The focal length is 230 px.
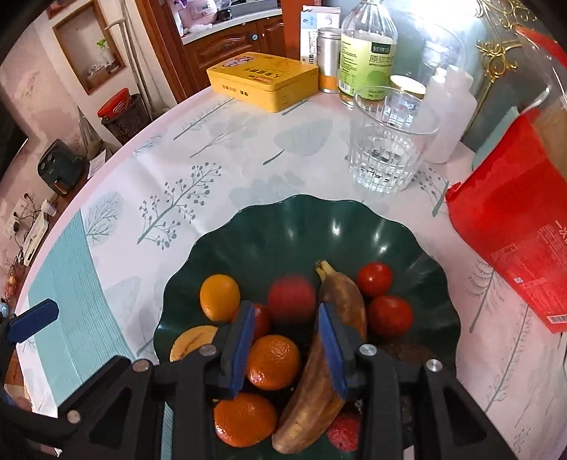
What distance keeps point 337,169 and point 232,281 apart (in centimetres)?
16.0

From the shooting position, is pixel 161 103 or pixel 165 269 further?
pixel 161 103

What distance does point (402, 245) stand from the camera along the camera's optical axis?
0.167 meters

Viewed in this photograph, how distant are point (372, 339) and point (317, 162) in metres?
0.187

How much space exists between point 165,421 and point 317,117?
39.6 centimetres

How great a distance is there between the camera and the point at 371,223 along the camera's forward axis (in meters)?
0.178

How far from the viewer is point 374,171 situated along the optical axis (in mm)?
205

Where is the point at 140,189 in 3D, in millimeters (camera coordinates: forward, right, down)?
(257, -190, -58)

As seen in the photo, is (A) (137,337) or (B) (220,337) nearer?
(B) (220,337)

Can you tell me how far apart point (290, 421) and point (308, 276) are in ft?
0.367

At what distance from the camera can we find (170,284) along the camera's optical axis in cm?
16.6

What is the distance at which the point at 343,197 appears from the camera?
22.0 centimetres

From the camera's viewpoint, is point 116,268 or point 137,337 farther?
point 116,268

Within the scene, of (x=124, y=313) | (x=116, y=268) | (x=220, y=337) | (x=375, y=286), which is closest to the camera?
(x=220, y=337)

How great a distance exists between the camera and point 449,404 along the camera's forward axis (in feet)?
0.140

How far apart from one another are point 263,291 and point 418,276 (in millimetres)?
128

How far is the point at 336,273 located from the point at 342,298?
26 mm

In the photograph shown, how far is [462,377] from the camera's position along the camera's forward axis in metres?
0.125

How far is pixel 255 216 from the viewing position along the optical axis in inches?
7.48

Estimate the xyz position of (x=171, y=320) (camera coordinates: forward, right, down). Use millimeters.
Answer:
(157, -91, 71)

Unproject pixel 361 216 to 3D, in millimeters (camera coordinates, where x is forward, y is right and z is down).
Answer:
(181, 65, -12)

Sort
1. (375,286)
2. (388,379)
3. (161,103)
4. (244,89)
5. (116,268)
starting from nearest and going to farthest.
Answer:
(388,379) < (375,286) < (116,268) < (244,89) < (161,103)

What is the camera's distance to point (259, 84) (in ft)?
0.874
